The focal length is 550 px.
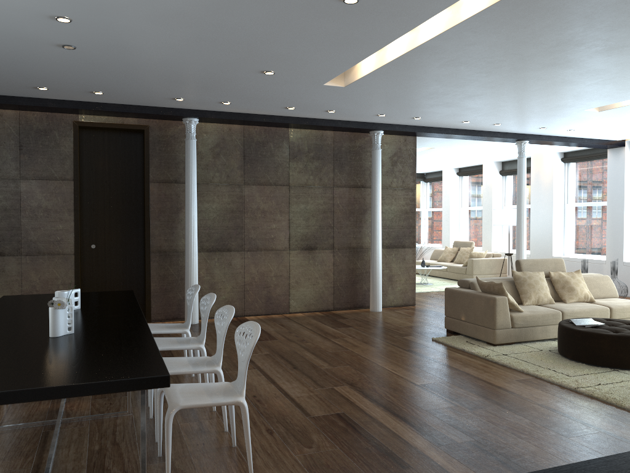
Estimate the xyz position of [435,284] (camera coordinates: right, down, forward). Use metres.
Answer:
(2.75, 1.09, 12.45)

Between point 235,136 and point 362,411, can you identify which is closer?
point 362,411

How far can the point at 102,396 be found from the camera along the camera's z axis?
453 centimetres

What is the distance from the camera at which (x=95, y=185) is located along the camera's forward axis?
7.72 meters

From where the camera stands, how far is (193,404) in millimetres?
3005

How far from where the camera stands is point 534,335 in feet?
21.2

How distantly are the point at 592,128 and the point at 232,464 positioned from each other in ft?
27.3

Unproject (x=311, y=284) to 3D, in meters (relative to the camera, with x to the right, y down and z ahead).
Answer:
(-0.06, 0.76, 8.69)

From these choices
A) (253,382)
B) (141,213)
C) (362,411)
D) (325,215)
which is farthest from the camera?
(325,215)

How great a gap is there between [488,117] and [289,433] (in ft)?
19.9

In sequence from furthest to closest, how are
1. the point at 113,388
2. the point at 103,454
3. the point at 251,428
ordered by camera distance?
the point at 251,428 → the point at 103,454 → the point at 113,388

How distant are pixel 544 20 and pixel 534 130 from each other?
5483 millimetres

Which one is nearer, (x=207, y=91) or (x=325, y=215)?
(x=207, y=91)

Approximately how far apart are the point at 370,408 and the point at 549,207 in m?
9.62

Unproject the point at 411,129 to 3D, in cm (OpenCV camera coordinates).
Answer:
(155, -173, 878)

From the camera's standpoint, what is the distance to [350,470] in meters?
3.19

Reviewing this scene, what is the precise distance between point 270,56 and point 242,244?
3.69 metres

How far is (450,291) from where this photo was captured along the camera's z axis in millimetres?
7022

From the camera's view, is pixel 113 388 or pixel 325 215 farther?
pixel 325 215

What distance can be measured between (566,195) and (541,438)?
9823mm

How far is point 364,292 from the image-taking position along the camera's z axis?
9.04 m

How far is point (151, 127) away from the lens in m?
7.74

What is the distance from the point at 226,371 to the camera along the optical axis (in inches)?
209
